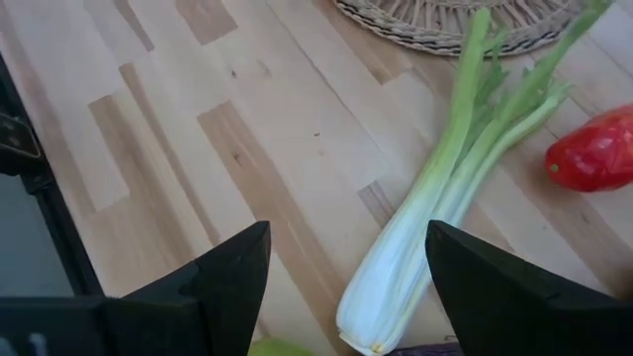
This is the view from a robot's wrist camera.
Along the gripper's pointing direction, the leek @ (493, 119) lies ahead of the fingertips by 7.3 inches.
The sideways correction needed to align the end effector with the red pepper @ (589, 156) is 8.4 inches to the right.
Measured along the approach axis, the fingertips are short of the red pepper @ (589, 156) by 6.2 inches.
The off-center distance of the leek @ (493, 119) from the gripper centerline is 5.5 inches to the right.
